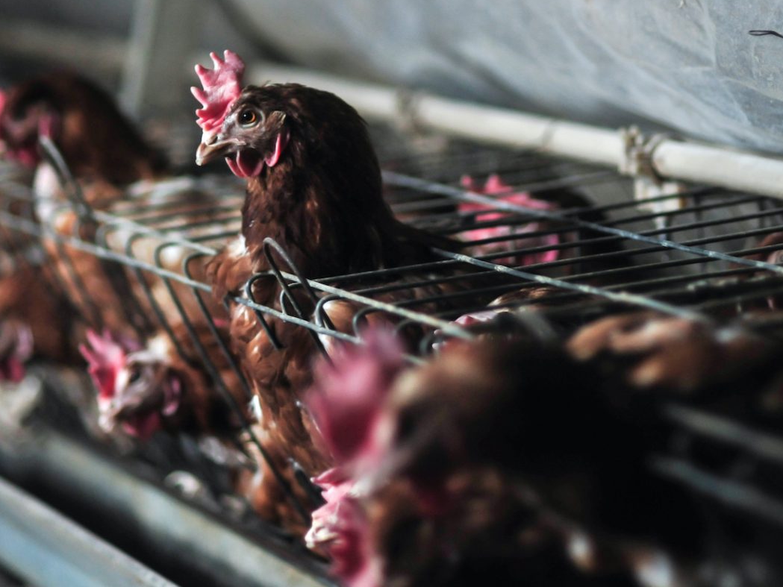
Prompt: Planning a pinch grasp on the hen @ (296, 236): how wide is it? (in m)
Response: 0.17 metres.

